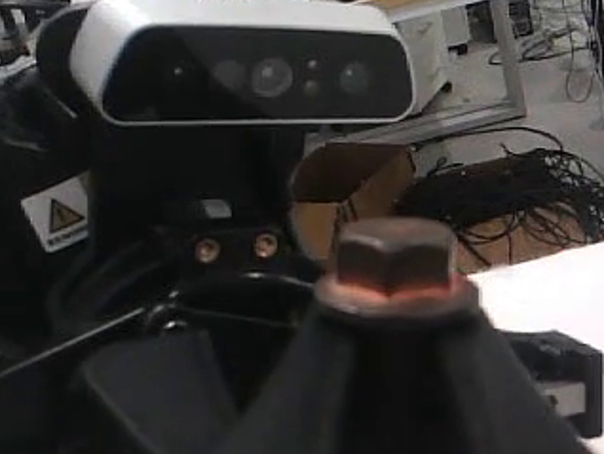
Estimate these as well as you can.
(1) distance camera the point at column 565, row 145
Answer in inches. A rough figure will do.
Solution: 102
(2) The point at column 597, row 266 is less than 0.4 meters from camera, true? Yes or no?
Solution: No.
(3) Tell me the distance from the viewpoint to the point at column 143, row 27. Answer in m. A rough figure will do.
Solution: 0.19
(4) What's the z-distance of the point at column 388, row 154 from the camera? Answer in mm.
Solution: 2277
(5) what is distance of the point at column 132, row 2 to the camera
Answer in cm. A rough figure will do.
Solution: 20
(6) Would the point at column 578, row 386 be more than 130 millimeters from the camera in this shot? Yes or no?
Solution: Yes.
